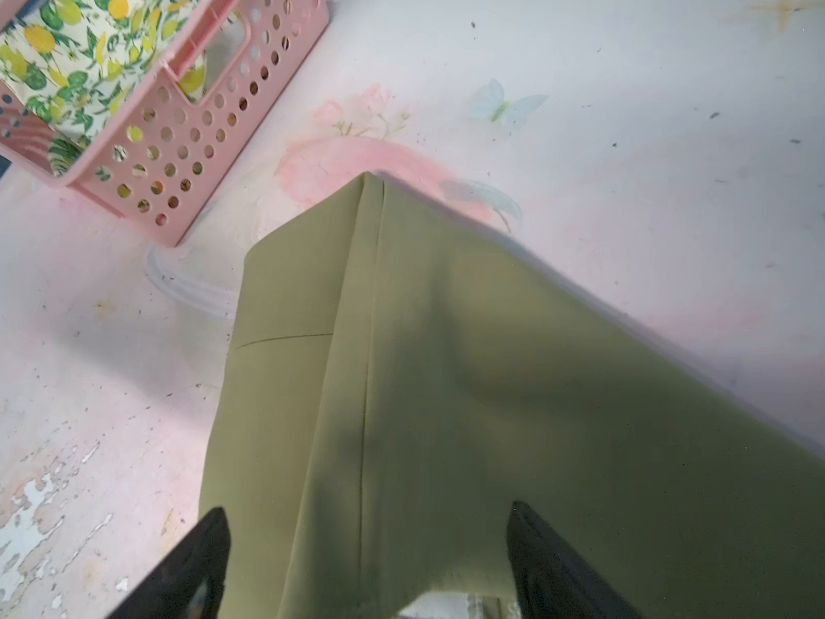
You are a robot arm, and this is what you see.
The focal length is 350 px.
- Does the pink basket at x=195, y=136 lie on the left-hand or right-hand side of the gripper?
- Left, judging by the image.
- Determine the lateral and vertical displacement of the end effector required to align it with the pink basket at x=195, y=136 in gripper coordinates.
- Move 11.7 centimeters to the left and 8.7 centimeters up.
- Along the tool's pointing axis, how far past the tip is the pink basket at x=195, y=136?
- 21.9 centimeters from the fingertips.
